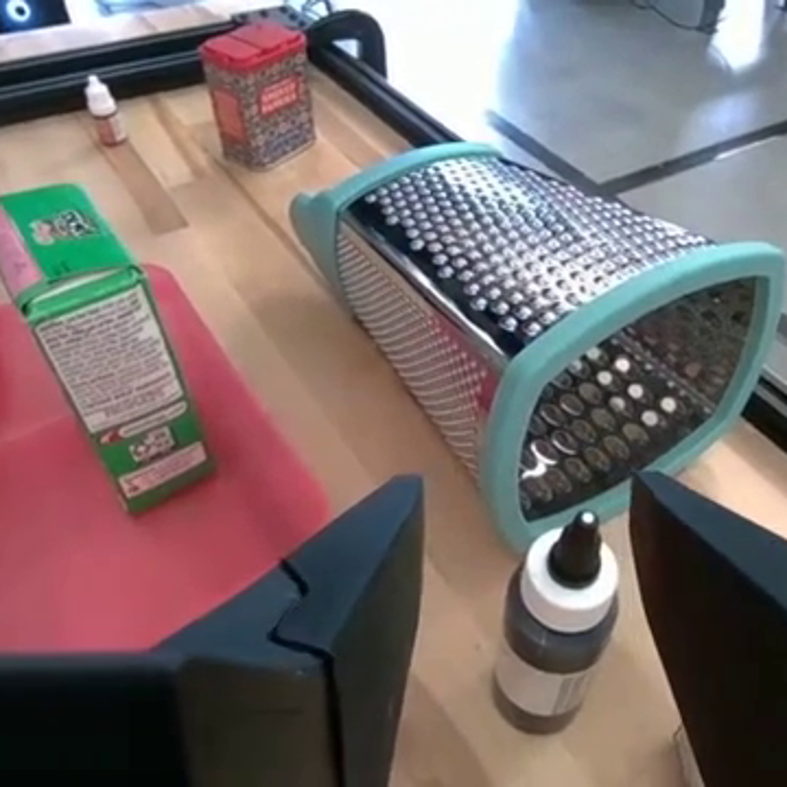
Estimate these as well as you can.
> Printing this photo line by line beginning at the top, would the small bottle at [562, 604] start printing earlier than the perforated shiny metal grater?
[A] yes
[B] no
B
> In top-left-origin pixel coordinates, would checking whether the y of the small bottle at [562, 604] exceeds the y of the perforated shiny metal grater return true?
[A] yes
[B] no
A
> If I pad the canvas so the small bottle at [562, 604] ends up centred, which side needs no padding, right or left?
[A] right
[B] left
B
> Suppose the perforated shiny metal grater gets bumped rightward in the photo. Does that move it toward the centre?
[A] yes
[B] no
B
